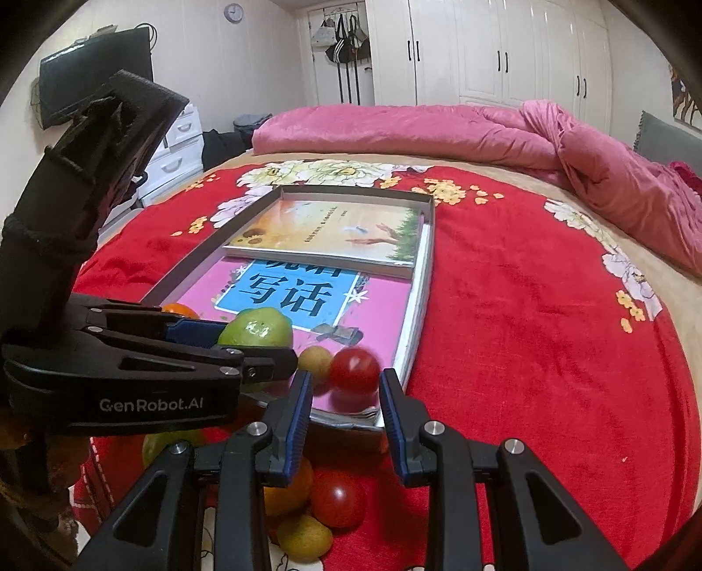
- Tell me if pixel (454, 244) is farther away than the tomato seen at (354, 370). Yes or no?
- Yes
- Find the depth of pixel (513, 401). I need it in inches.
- 5.5 in from the camera.
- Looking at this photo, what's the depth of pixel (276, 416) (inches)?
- I'd say 3.4 in.
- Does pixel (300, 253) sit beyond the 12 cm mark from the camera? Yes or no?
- Yes
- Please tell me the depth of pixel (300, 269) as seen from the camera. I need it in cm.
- 25.3 cm, roughly.
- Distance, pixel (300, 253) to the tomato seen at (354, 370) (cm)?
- Roughly 16.6 cm in a straight line.
